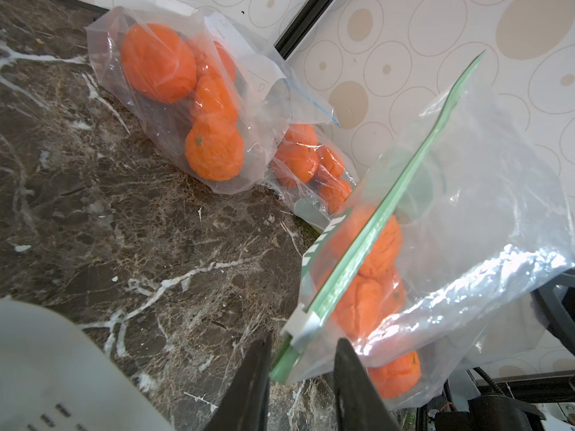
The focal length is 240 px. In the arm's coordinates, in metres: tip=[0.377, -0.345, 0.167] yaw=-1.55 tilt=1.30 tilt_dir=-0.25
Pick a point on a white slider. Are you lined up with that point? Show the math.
White slider: pixel (299, 325)
Where the gripper would land if it went straight down: (300, 351)
Offset right in the image ≈ -0.007 m
Offset up in the image ≈ 0.005 m
Image right, in the arm's axes = (cos(yaw), sin(yaw)) = (cos(-1.55), sin(-1.55)) = (0.021, -1.000)
Image up, in the arm's axes = (-sin(yaw), cos(yaw)) = (1.000, 0.021)
Move = offset right × image right + offset up × image up = -0.007 × (0.021, -1.000) + 0.005 × (1.000, 0.021) = (0.005, 0.007) m
New position = tip + move = (0.377, -0.345) + (0.005, 0.007) = (0.382, -0.338) m
Length of the move = √(0.005² + 0.007²) = 0.009 m
Lined up (within 0.02 m)? 0.009 < 0.02, so yes
